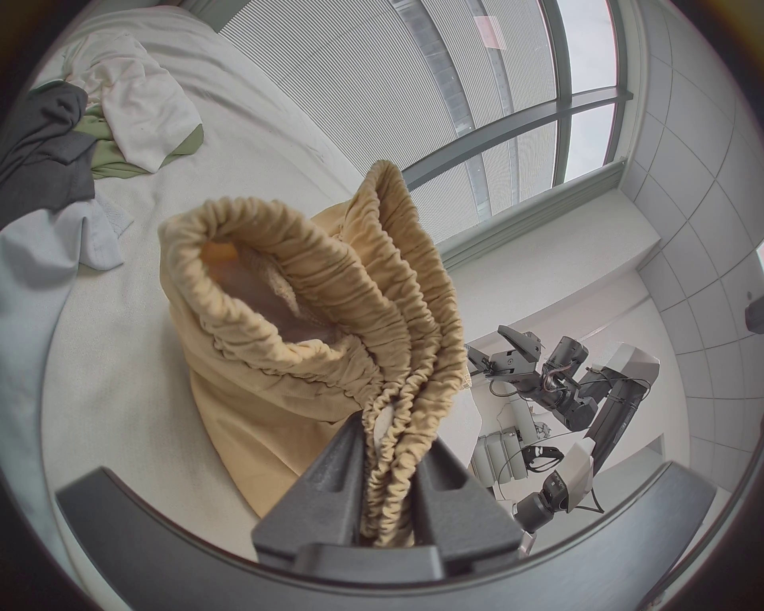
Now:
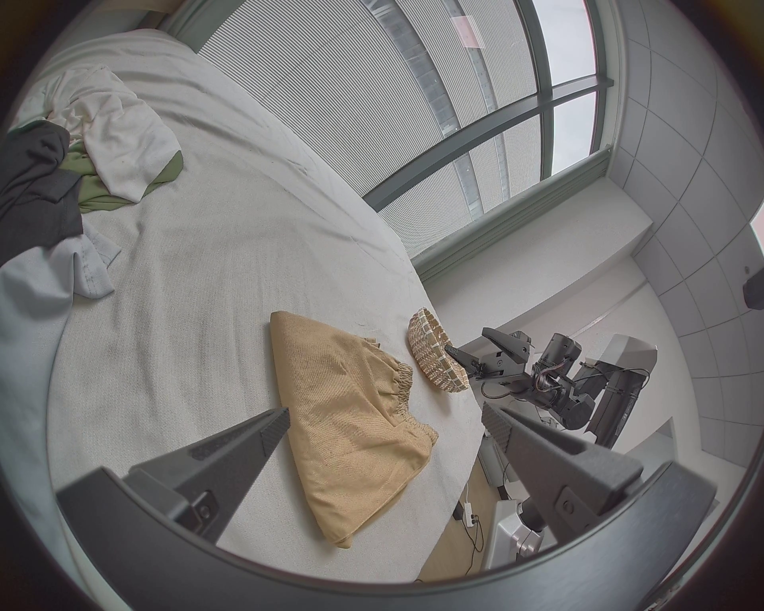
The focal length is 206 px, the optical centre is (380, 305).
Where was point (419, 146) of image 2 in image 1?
[433, 143]
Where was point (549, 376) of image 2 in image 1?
[556, 377]
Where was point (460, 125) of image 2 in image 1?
[474, 126]
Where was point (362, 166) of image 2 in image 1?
[375, 158]
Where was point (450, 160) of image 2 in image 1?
[462, 160]
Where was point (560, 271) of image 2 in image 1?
[563, 279]
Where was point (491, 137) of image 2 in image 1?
[506, 139]
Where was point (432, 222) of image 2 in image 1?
[440, 220]
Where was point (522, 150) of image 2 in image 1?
[536, 154]
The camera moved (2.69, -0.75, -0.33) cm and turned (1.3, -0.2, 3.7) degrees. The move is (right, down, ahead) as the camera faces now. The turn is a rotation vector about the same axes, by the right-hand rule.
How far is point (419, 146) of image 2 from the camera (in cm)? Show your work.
Same point in image 1: (433, 143)
Lens distortion: too large to triangulate
Depth by eye: about 114.6 cm
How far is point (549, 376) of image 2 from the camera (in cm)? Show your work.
Same point in image 1: (556, 377)
Lens distortion: too large to triangulate
Depth by eye: about 28.0 cm
